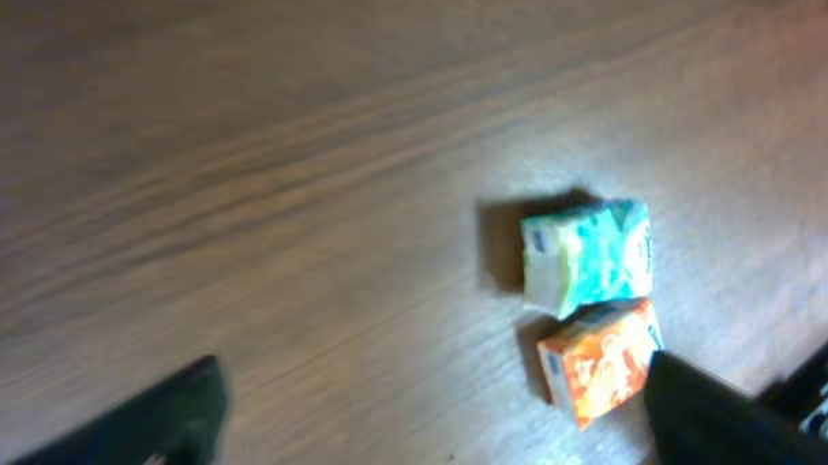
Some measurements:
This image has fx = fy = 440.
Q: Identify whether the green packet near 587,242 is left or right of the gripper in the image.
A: Confirmed: right.
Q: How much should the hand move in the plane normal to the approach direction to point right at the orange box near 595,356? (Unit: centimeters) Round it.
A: To center the orange box near 595,356 on the tool axis, the gripper moves 9 centimeters to the right and 11 centimeters down.
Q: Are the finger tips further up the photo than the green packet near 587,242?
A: No.
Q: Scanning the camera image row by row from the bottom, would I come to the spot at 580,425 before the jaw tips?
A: Yes.
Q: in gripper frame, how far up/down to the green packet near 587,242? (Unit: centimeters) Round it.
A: The up/down move of the end effector in its own frame that lines it up with the green packet near 587,242 is 4 centimeters down.
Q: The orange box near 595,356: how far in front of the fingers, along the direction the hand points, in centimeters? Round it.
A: 12 centimeters along the approach axis.
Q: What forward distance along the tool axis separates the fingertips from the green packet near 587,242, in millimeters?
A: 129 millimeters in the pointing direction.
